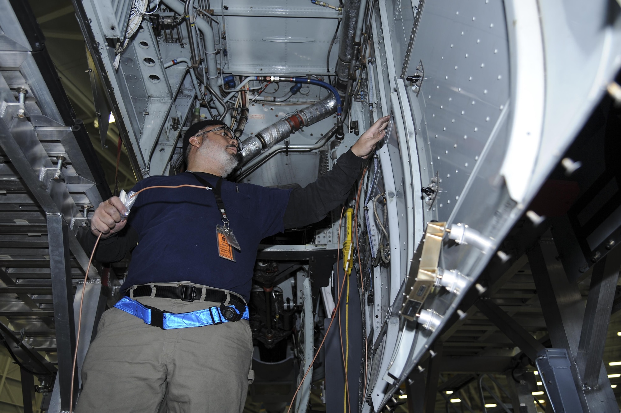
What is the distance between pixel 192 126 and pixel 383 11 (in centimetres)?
172

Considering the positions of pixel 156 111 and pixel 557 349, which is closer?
pixel 557 349

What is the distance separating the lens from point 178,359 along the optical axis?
2.25 metres

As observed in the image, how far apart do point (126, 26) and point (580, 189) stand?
335cm

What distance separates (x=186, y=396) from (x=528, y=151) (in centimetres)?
191

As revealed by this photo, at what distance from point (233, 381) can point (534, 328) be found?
4.65m

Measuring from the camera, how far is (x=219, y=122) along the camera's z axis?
11.6ft

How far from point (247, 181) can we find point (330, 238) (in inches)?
48.1

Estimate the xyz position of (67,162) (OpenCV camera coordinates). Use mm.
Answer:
(-1433, -260, 2627)

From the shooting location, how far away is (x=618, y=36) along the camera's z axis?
919mm

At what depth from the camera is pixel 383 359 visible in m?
2.28

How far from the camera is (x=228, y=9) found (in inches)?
161

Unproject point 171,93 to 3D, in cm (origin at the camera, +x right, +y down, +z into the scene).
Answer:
(-129, -105, 413)

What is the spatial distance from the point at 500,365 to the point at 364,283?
3677mm

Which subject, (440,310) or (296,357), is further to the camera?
(296,357)

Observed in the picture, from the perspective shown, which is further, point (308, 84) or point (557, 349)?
point (308, 84)

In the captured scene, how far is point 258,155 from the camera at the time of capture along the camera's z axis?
444 cm

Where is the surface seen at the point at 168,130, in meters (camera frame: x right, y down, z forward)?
(-1.34, -0.72, 4.20)

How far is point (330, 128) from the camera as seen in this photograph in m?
4.62

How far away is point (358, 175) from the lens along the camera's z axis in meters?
3.38

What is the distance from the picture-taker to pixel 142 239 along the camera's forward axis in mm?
2686

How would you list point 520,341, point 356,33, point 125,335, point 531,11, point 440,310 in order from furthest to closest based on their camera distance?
1. point 356,33
2. point 520,341
3. point 125,335
4. point 440,310
5. point 531,11

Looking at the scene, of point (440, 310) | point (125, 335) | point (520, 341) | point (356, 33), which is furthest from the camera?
point (356, 33)
